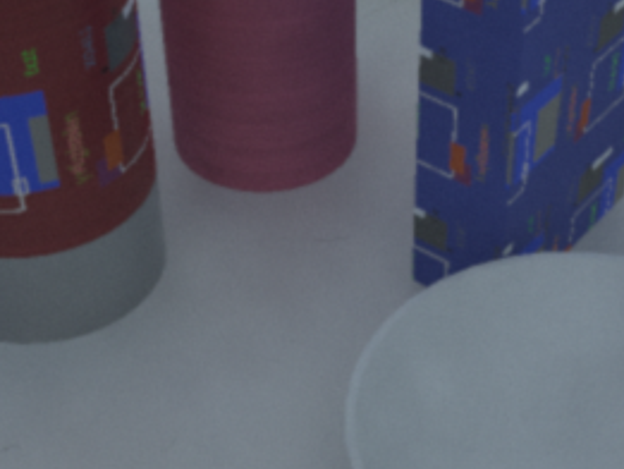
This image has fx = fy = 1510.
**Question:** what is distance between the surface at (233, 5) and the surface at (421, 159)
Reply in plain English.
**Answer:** Somewhere around 3.4 inches.

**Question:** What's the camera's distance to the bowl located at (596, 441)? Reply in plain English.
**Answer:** It's 19.2 inches away.

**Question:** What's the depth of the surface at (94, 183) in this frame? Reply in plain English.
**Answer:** 19.7 inches, roughly.

